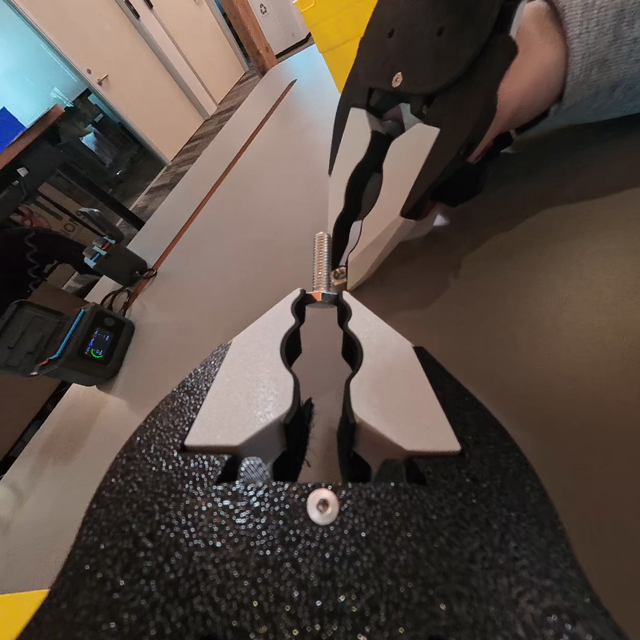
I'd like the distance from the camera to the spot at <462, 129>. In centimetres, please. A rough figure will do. 12 cm
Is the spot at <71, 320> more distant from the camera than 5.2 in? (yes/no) yes
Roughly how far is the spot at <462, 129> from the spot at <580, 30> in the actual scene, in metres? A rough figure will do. 0.07 m
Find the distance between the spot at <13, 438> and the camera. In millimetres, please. 362 mm
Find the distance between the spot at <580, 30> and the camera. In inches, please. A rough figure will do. 5 in
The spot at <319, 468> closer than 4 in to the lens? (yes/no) no
